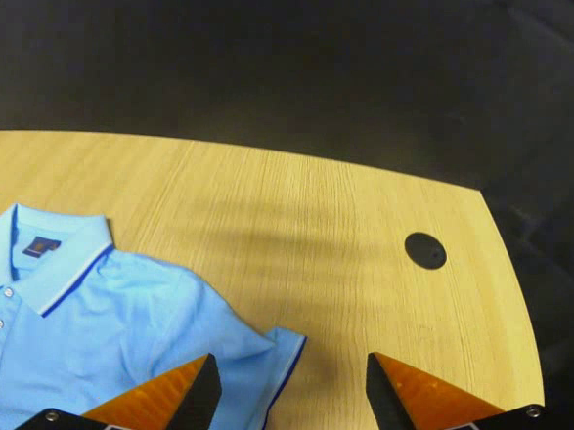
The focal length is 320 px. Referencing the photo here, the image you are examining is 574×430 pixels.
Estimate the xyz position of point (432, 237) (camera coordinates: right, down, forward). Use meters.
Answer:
(0.172, 0.030, 0.342)

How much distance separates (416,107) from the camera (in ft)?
1.029

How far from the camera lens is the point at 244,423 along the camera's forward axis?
18.0 centimetres

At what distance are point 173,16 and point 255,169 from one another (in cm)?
22.9

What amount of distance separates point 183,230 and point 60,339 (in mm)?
172

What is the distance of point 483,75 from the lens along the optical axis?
252 mm

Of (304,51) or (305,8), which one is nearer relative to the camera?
(305,8)

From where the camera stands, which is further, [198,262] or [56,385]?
[198,262]

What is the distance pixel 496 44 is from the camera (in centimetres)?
21.3

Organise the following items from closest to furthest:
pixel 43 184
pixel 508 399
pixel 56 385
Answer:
pixel 56 385
pixel 508 399
pixel 43 184

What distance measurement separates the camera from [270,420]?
0.185 metres

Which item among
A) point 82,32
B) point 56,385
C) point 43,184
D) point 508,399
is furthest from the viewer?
point 43,184

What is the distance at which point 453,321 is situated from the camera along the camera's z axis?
264mm

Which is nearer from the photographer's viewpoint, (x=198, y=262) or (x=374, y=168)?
(x=198, y=262)

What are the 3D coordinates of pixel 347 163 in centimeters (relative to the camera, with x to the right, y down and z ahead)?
(8.3, -8.0, 41.8)

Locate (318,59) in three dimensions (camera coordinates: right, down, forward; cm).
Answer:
(3.1, -17.7, 27.7)

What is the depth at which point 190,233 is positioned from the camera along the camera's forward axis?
30.3 cm

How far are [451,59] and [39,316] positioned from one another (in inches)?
18.66

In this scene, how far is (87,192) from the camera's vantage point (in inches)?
12.66

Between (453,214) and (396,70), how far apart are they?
0.225 m

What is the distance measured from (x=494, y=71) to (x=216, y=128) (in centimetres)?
33.8

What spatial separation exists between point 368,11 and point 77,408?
438 millimetres

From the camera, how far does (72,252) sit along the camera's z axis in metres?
0.247
